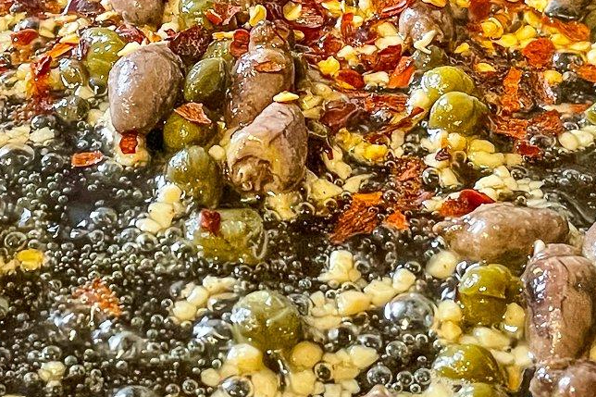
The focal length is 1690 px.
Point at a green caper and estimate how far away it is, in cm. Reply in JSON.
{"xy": [228, 235], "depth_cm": 25.4}
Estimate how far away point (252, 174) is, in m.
0.258
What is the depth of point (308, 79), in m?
0.279
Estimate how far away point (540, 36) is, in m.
0.289
